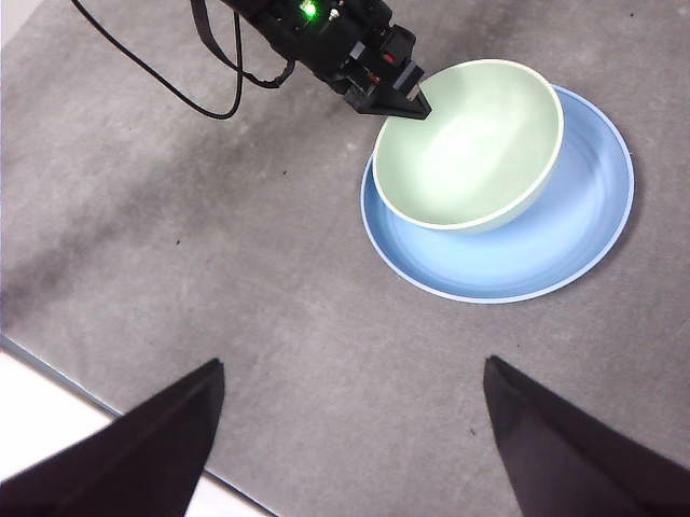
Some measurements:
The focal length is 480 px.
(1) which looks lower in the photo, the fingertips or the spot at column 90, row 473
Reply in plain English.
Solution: The spot at column 90, row 473 is lower in the photo.
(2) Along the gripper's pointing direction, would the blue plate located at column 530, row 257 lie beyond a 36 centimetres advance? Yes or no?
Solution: no
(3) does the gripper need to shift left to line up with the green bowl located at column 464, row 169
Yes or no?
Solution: no
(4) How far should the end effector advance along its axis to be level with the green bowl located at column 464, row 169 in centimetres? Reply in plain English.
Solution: 28.9 centimetres ahead.
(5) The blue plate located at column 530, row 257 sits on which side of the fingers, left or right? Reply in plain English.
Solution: That's right.
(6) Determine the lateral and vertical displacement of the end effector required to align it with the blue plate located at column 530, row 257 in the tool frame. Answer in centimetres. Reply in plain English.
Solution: Move 13.1 centimetres to the right and 5.9 centimetres down.
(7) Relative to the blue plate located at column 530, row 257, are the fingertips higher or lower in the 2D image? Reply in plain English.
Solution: In the 2D image, the fingertips appear lower than the blue plate located at column 530, row 257.
